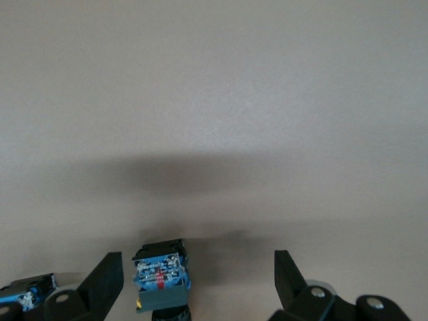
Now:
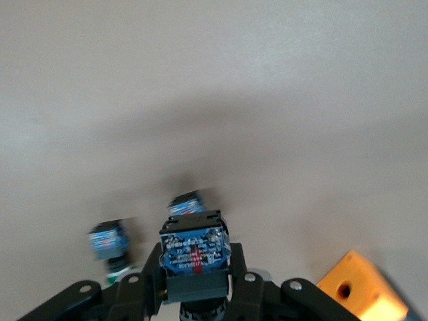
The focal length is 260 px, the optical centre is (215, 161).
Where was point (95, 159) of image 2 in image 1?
out of view
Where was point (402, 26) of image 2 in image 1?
[349, 101]
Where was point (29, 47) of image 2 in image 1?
out of view
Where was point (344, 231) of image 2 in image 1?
out of view
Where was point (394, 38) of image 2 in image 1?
[340, 113]
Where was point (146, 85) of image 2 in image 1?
[2, 108]
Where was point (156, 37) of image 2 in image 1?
[31, 47]
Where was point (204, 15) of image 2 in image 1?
[103, 35]
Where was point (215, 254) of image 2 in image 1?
moved
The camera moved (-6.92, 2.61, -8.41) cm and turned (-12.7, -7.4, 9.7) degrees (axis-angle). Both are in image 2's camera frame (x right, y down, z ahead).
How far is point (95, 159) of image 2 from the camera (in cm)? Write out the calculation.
Match in image 1: out of view, so can't triangulate
Depth by eye ≈ 32.4 cm
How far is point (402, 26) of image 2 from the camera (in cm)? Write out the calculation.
Match in image 1: (349, 101)
Lens distortion: small
Corrected for the turn = (349, 101) rotated by (12.7, 7.4, -9.7) degrees = (391, -2)
Shift in y = -2 - 26 = -28 px
Pixels from centre = -2 - 161 = -163 px
Depth = (focal length * move down - pixels from centre * move ahead) / shift = (260 * 2.61 - (-163) * (-8.41)) / (-28) = (678.6 - 1370.83) / (-28) = -692.23 / (-28) = 24.7 cm
